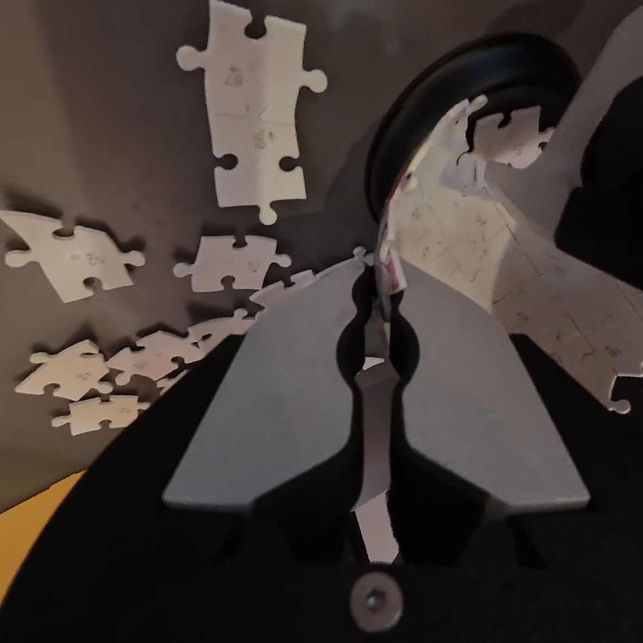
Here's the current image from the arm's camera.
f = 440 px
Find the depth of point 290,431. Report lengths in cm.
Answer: 7.6 cm
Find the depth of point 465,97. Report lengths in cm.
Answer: 13.1 cm
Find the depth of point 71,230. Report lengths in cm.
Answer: 14.7 cm
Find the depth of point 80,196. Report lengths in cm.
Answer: 13.9 cm
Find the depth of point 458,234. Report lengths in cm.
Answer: 17.3 cm
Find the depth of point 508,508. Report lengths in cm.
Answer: 6.1 cm
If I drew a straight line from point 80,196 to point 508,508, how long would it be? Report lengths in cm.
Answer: 13.9 cm
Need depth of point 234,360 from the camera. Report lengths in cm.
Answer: 9.2 cm
